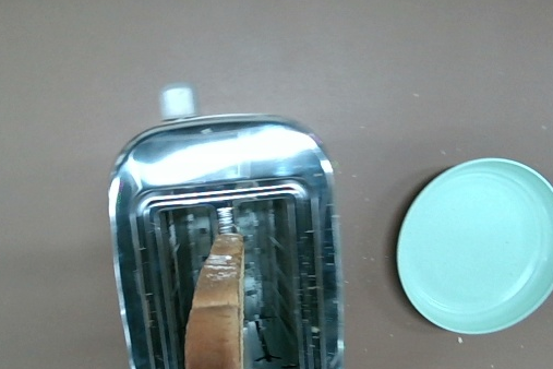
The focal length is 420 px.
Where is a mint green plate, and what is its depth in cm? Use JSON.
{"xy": [482, 248], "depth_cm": 48.3}
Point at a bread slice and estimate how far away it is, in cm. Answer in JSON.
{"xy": [213, 349], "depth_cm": 13.7}
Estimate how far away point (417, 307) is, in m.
0.473
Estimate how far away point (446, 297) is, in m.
0.487
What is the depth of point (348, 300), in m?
0.488
